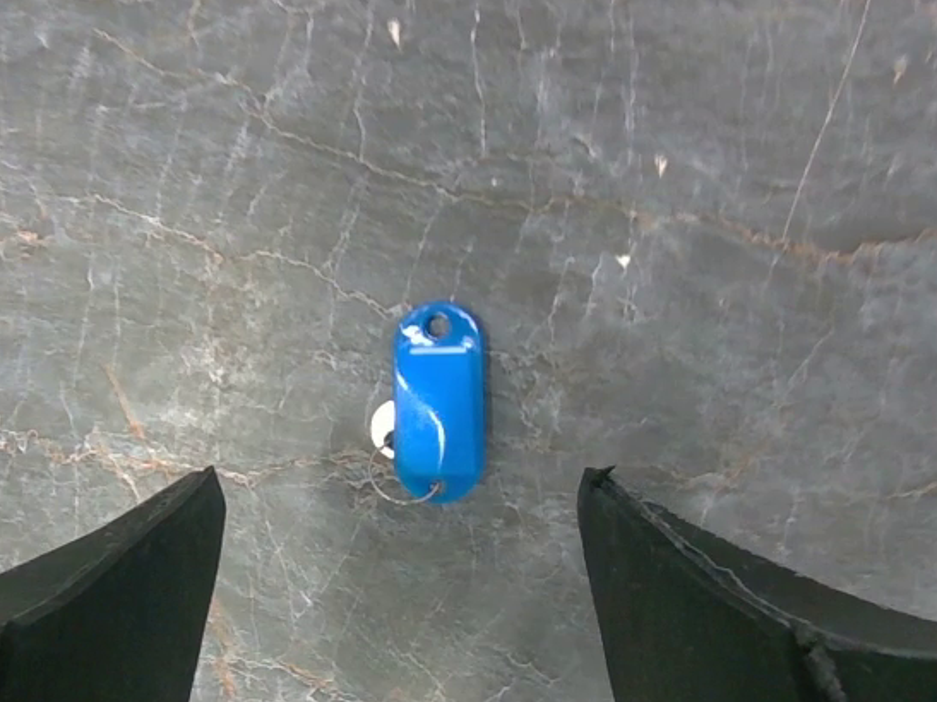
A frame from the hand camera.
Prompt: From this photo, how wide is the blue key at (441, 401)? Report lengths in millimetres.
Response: ~23 millimetres

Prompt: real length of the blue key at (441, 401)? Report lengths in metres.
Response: ~0.048 metres

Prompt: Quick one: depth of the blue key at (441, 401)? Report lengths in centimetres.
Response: ~17.6 centimetres

